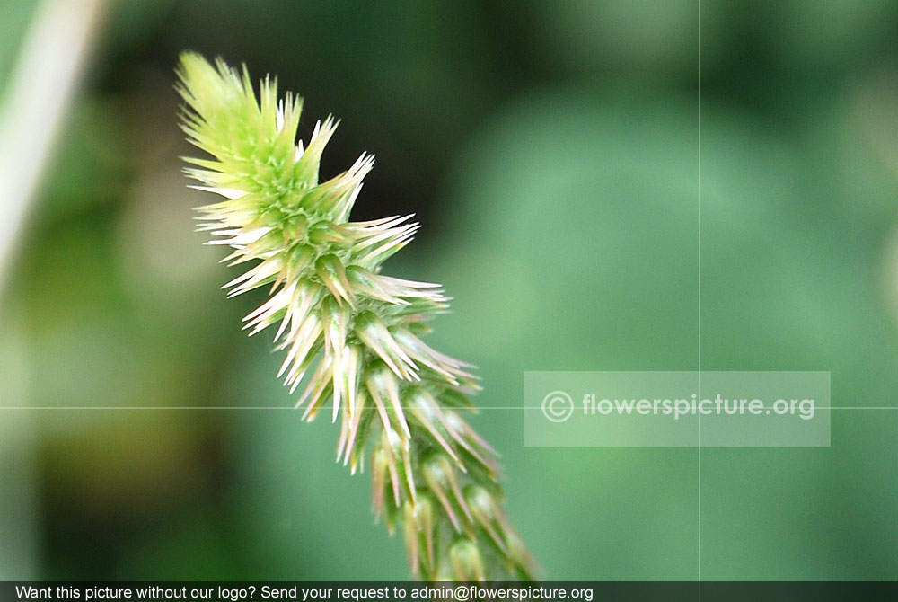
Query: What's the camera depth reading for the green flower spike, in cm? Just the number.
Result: 6
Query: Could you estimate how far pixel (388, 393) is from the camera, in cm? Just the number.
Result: 6
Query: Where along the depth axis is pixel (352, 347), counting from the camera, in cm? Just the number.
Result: 6
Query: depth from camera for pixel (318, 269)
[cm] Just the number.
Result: 6
